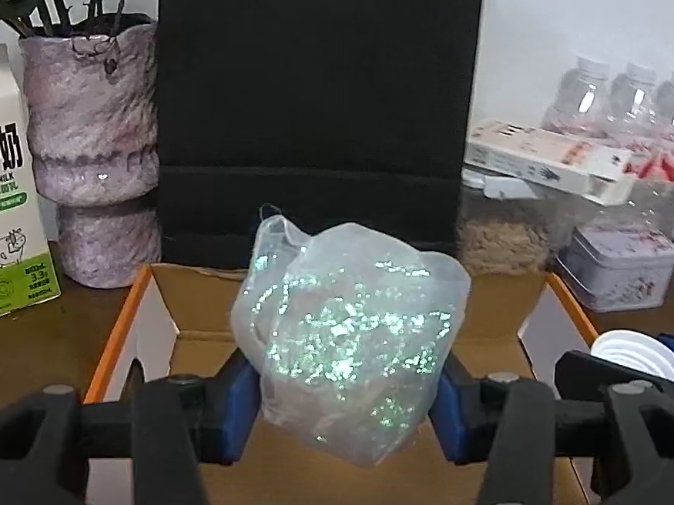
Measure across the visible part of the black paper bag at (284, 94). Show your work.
Real size: about 25.3 cm
Edge pixels: (157, 92), (472, 99)
Size in pixels = sqrt((472 - 157)^2 + (99 - 92)^2) = 315 px
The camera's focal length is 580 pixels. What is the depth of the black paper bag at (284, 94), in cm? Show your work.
Depth = focal length * real size / size in pixels = 580 * 25.3 / 315 = 46.6 cm
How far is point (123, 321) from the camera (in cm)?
36.0
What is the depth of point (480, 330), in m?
0.474
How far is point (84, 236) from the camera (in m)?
0.490
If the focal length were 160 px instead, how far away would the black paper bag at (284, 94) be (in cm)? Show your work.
Depth = focal length * real size / size in pixels = 160 * 25.3 / 315 = 12.9 cm
